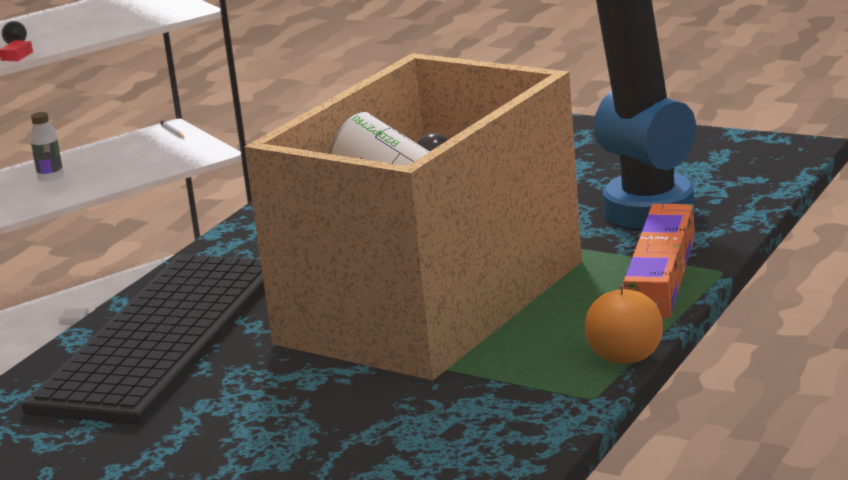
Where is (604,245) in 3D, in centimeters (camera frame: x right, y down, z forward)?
(20.2, 0.6, 214.2)

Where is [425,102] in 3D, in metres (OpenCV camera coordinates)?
(0.002, -0.152, 2.125)

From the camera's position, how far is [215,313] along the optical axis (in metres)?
2.034

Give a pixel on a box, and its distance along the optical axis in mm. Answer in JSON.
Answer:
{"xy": [662, 254], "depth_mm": 2003}

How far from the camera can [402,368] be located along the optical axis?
1.900 meters

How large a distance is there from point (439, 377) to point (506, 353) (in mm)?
77

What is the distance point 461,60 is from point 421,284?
1.127 ft

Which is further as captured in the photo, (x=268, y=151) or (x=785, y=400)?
(x=785, y=400)

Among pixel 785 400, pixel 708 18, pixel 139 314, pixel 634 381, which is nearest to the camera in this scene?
pixel 634 381

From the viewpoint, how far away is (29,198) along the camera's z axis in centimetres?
338.2

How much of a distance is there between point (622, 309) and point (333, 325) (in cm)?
29.6

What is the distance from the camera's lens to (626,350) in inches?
72.52

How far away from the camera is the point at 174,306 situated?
2.060 m

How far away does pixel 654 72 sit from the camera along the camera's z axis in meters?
2.112

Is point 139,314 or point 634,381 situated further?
point 139,314

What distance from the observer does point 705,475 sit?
2861 mm

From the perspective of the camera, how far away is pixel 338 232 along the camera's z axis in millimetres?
1877

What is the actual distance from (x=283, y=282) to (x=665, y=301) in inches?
15.31
